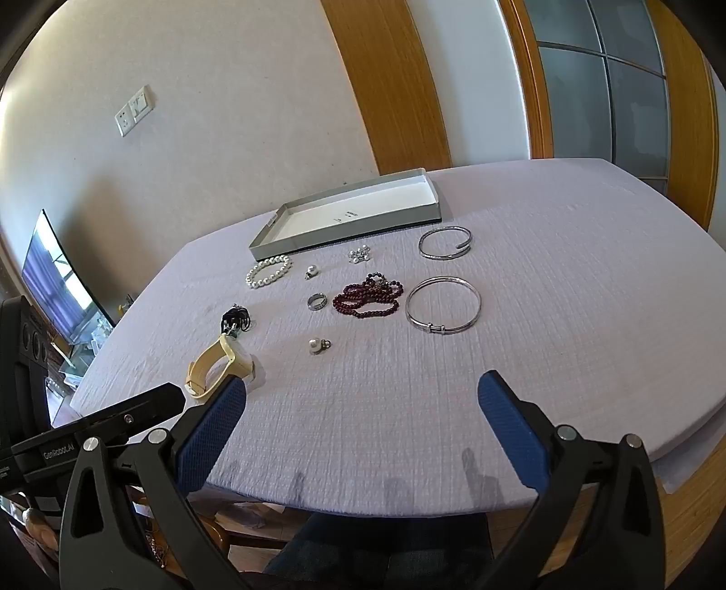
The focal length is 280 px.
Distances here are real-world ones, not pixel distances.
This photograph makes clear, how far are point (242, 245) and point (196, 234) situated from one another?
1.169ft

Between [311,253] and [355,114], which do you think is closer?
[311,253]

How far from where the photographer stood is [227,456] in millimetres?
181

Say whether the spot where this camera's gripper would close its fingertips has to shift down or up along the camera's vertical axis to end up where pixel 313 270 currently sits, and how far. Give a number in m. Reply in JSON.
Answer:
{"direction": "up", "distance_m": 0.069}

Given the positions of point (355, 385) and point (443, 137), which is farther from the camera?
point (443, 137)

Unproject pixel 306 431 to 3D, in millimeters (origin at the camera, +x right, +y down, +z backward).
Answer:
(-40, 100, -187)

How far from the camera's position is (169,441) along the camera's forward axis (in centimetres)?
6.0

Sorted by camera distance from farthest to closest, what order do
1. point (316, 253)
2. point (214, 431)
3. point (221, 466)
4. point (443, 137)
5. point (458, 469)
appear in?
point (443, 137) → point (316, 253) → point (221, 466) → point (458, 469) → point (214, 431)

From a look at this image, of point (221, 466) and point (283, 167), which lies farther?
point (283, 167)

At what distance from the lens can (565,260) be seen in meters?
0.24

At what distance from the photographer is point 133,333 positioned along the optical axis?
1.317 feet

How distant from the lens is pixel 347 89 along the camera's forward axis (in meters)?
0.46

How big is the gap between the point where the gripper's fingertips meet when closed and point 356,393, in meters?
0.08

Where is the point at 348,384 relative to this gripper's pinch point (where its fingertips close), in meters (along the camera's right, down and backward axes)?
(-0.012, 0.032, -0.082)

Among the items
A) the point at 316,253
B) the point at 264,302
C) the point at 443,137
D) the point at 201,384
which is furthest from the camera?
the point at 443,137

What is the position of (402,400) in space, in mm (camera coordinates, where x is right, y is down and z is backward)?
(29, 74, -186)

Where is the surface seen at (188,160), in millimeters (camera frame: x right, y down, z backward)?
(-467, -363, -580)

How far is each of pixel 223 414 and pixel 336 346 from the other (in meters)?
0.16

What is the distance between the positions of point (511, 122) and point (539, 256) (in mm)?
412

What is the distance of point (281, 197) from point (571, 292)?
2.095ft

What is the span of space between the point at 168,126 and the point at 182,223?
12.17 inches

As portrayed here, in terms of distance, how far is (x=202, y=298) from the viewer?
1.316ft

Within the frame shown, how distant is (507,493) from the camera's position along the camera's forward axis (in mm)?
114

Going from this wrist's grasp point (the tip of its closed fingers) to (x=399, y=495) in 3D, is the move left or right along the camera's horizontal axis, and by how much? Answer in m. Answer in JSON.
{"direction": "right", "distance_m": 0.022}

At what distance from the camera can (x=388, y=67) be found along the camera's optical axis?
1.353ft

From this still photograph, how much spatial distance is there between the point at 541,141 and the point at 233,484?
29.92 inches

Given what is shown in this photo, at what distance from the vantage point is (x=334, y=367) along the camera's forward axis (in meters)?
0.23
